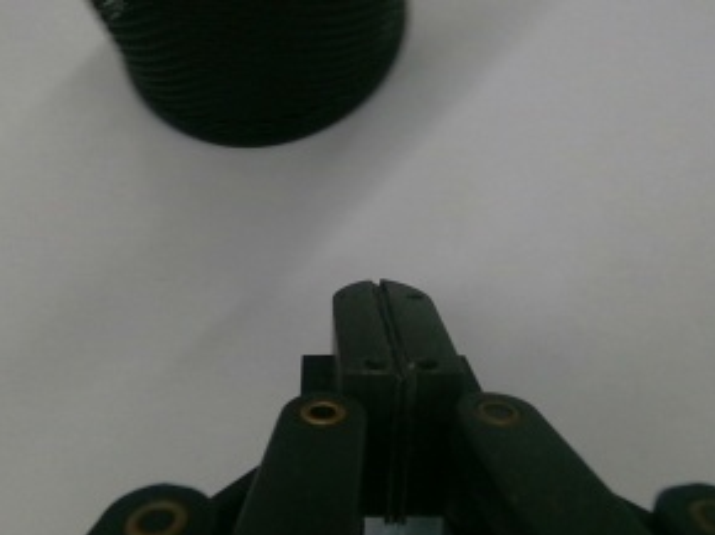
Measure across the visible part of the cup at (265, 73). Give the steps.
True size ≈ 6.6 cm
Edges: (129, 73), (385, 73)
Apparent size = 385 - 129 = 256 px
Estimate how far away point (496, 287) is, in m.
0.126
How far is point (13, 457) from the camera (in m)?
0.126
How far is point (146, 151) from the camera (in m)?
0.146
